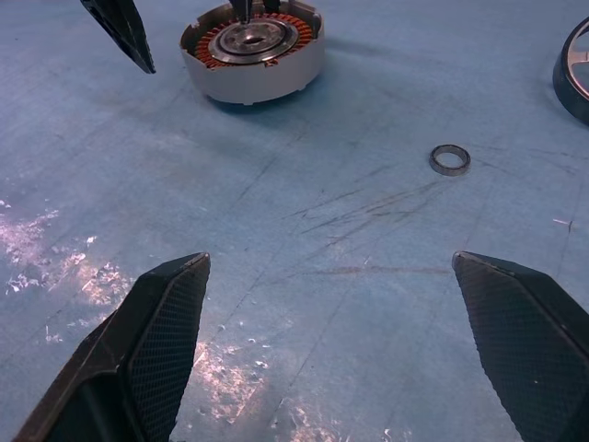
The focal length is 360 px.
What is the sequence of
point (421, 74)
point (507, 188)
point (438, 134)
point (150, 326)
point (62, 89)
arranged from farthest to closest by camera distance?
point (62, 89) → point (421, 74) → point (438, 134) → point (507, 188) → point (150, 326)

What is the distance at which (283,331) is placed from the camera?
154mm

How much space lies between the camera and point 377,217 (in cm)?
18.1

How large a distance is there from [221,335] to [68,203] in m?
0.125

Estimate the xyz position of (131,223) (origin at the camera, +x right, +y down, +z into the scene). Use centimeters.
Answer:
(-8.4, 0.1, 19.7)

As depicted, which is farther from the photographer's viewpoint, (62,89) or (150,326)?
(62,89)

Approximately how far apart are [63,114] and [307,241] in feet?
0.683

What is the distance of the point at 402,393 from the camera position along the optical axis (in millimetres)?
137

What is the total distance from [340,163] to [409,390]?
0.119 meters

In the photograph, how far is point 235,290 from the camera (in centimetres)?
16.6

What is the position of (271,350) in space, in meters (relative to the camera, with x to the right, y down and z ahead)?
(-0.007, 0.053, 0.150)

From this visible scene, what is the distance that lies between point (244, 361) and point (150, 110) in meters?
0.187

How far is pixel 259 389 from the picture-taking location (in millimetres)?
142

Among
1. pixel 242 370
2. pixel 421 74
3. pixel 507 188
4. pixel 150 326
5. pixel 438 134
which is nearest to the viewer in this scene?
pixel 150 326

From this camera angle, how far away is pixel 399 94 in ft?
0.774

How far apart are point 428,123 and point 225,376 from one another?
0.581ft

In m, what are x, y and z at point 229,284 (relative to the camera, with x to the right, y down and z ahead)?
(-0.026, 0.029, 0.168)

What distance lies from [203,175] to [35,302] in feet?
0.342

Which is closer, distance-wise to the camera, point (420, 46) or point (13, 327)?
point (13, 327)

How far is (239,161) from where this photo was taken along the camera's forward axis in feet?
0.703

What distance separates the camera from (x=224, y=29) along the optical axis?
249 mm

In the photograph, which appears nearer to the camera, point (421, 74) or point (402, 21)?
point (421, 74)

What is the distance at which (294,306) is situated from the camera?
159 millimetres
